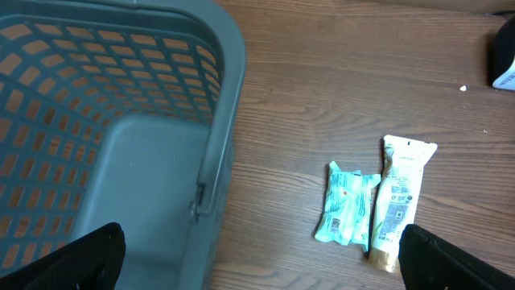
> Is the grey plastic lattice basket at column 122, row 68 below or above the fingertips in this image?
The grey plastic lattice basket at column 122, row 68 appears above the fingertips in the image.
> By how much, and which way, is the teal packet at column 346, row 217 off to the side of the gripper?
It's 5.3 in to the right.
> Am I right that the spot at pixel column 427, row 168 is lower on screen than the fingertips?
No.
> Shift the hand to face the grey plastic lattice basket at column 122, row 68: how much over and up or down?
About 6.5 in to the left and 0.7 in up.
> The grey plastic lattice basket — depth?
Around 12.5 in.
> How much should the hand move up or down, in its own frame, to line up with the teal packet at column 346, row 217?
The up/down offset of the teal packet at column 346, row 217 from the tool axis, in the tool frame, is 8.0 in down.
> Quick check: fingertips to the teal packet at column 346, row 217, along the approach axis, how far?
9.5 in.
